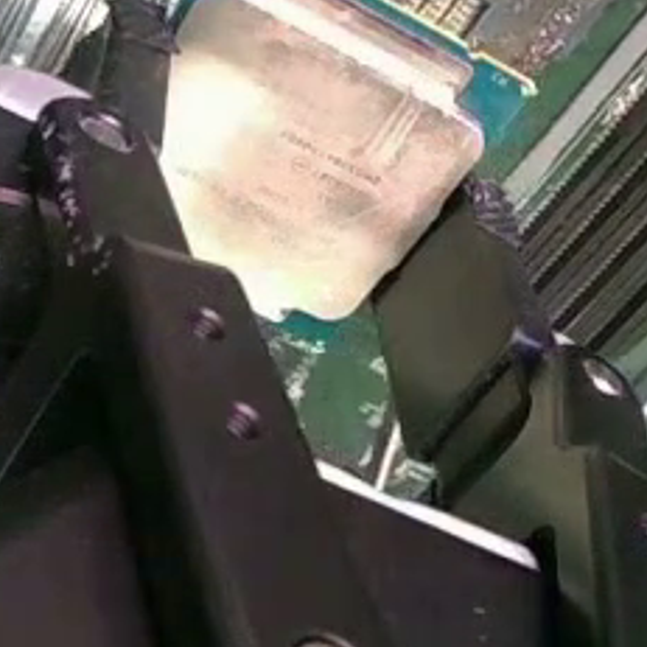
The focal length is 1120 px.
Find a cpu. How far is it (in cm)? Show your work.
Pixel: (317, 144)
Edge pixels: (172, 65), (433, 219)
Span in pixels = sqrt((433 - 172)**2 + (219 - 65)**2) = 303 px
Actual span ~ 4.1 cm
Distance from the camera = focal length * actual span / span in pixels = 1120 * 4.1 / 303 = 15.2 cm
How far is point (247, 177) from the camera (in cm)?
14.7
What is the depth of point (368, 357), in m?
0.25
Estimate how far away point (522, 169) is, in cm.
22.0
